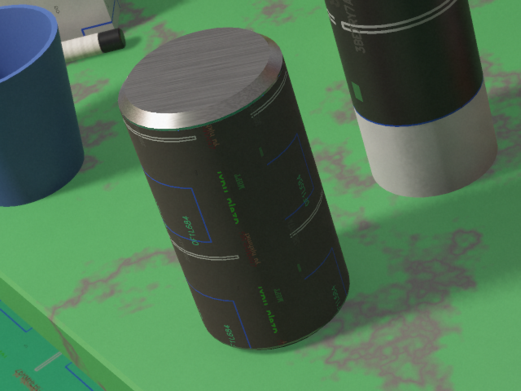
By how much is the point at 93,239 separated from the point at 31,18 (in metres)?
0.13

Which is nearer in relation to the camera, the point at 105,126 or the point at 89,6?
the point at 105,126

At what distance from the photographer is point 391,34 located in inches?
23.24

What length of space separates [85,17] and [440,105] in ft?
0.97

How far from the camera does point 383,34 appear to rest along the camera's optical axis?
1.939 feet

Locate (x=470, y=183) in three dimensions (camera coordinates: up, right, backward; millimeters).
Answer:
(5, 95, -641)

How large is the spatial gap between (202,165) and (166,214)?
0.127 ft

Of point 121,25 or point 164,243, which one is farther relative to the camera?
point 121,25

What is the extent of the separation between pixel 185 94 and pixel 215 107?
0.02 meters

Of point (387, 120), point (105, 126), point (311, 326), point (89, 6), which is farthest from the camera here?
point (89, 6)

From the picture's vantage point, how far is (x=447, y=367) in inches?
21.76

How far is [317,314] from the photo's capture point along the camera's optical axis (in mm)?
580

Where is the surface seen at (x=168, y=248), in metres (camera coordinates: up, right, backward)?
(-0.025, -0.043, -0.663)

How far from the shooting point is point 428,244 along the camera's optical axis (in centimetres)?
61.5

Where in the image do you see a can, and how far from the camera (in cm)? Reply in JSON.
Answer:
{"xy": [237, 186], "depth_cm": 53.4}

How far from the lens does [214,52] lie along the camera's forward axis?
547mm

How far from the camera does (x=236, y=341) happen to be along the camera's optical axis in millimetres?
585

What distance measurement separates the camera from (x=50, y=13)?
2.347 ft
